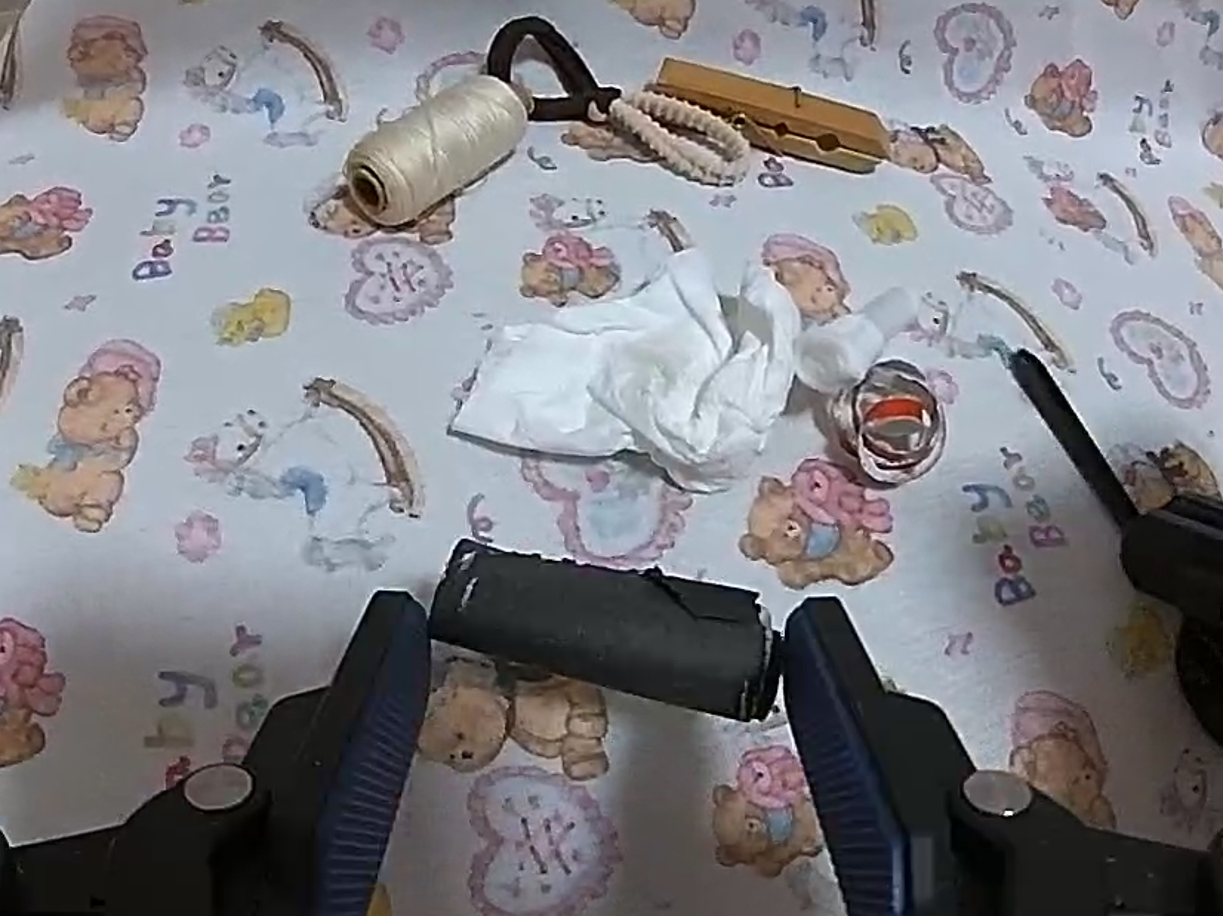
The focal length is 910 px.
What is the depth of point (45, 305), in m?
0.192
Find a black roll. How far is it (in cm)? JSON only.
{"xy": [696, 645], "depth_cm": 12.0}
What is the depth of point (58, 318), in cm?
19.0
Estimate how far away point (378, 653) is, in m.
0.101
